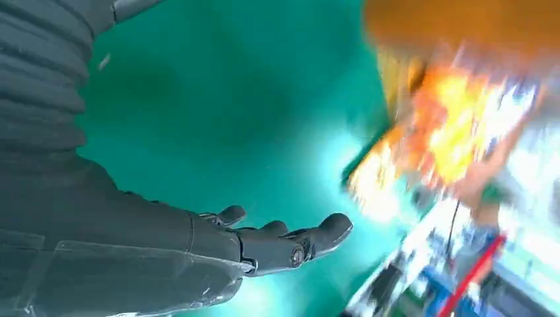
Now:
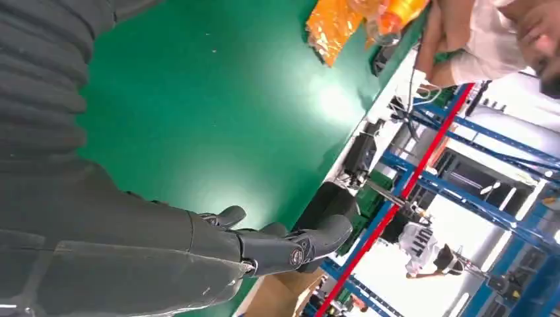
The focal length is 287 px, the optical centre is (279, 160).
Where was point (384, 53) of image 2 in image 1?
[425, 191]
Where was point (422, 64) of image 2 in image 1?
[469, 198]
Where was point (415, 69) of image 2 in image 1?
[458, 206]
